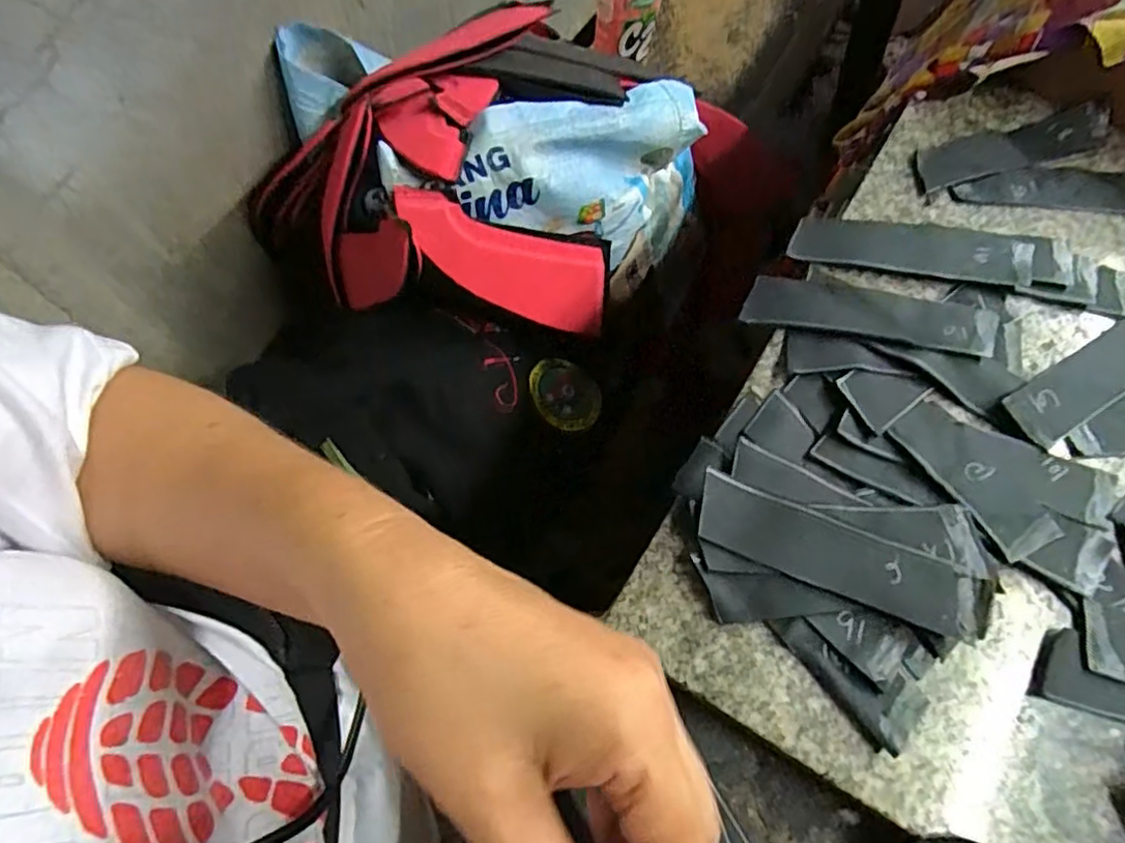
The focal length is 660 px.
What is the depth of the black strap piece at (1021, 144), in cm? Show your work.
Opposite edges: (914, 176), (1107, 122)
Physical size ~ 11.3 cm
Size in pixels = sqrt((1107 - 914)**2 + (176 - 122)**2) = 200 px
Distance = focal length * physical size / size in pixels = 660 * 11.3 / 200 = 37.3 cm
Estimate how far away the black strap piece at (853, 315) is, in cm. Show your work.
Opposite edges: (749, 294), (996, 331)
Physical size ~ 12.3 cm
Size in pixels = sqrt((996 - 749)**2 + (331 - 294)**2) = 250 px
Distance = focal length * physical size / size in pixels = 660 * 12.3 / 250 = 32.5 cm
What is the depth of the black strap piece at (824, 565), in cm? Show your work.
Opposite edges: (700, 503), (986, 620)
Physical size ~ 12.7 cm
Size in pixels = sqrt((986 - 700)**2 + (620 - 503)**2) = 309 px
Distance = focal length * physical size / size in pixels = 660 * 12.7 / 309 = 27.1 cm
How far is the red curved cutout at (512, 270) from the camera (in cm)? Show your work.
Opposite edges: (397, 218), (605, 290)
Physical size ~ 16.9 cm
Size in pixels = sqrt((605 - 397)**2 + (290 - 218)**2) = 220 px
Distance = focal length * physical size / size in pixels = 660 * 16.9 / 220 = 50.7 cm
